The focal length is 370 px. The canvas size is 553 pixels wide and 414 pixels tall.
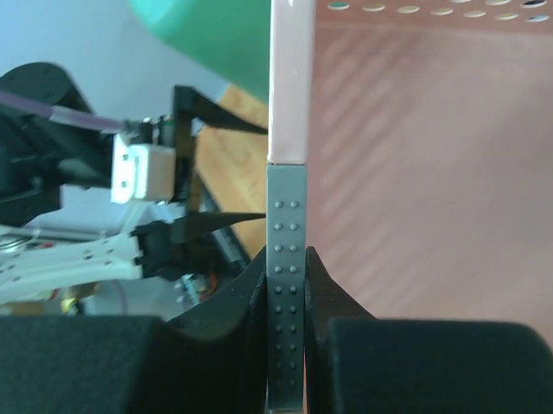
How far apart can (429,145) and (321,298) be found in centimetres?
13.5

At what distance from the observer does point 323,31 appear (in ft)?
0.59

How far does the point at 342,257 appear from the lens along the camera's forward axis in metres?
0.19

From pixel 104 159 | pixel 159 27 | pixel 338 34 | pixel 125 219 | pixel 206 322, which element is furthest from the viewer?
pixel 125 219

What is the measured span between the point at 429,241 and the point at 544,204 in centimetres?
7.5

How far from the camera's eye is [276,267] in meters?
0.10

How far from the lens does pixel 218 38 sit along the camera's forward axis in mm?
459

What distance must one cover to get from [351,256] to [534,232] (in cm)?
11.2

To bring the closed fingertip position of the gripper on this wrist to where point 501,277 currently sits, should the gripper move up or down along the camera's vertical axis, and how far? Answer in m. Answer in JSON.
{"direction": "down", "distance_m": 0.022}

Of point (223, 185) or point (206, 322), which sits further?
point (223, 185)

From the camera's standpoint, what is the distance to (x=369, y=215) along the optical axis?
0.631 feet

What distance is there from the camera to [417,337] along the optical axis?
0.03 m

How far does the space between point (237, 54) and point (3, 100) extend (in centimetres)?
27.3

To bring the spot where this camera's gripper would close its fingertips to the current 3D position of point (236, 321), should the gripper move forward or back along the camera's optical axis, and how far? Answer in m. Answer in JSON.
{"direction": "back", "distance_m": 0.074}

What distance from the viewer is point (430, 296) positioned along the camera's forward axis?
0.645 feet

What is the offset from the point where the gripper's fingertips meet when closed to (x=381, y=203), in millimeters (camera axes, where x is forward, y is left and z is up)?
(43, -50, 20)

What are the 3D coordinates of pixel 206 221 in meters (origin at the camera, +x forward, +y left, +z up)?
(0.371, 0.068, -0.014)

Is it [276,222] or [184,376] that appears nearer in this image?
[184,376]

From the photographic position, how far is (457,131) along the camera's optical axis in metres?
0.19

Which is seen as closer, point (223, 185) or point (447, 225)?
point (447, 225)

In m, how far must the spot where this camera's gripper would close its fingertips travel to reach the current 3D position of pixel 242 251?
0.52

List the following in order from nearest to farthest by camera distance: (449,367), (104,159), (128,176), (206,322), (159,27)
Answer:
1. (449,367)
2. (206,322)
3. (128,176)
4. (104,159)
5. (159,27)

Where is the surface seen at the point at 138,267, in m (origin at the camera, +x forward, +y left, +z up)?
(0.568, 0.203, -0.090)

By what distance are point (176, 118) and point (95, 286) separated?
23.08 inches

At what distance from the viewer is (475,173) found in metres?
0.20

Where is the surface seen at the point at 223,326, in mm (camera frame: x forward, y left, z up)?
(72, 10, -23)
